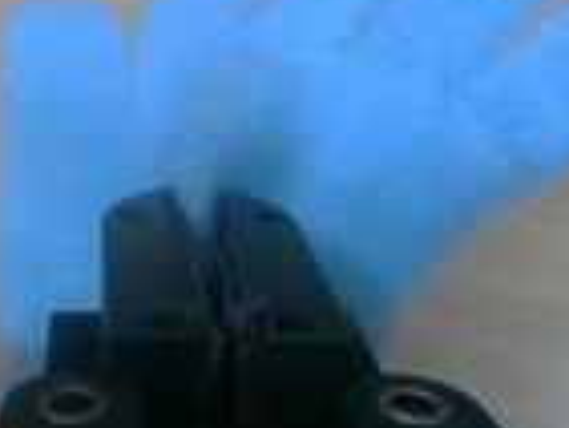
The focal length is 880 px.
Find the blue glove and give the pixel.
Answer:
(349,98)

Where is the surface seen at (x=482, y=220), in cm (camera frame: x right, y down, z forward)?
(4.1, 0.1, 20.2)

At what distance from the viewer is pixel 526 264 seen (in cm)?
19.7

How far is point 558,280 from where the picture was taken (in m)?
0.195

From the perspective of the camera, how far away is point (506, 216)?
203 millimetres

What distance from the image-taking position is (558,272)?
0.196 meters

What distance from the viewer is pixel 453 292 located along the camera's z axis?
19.2 centimetres

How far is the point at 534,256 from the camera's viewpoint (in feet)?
0.649

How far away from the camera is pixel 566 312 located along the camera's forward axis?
19.1 cm

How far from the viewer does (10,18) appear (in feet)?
0.738
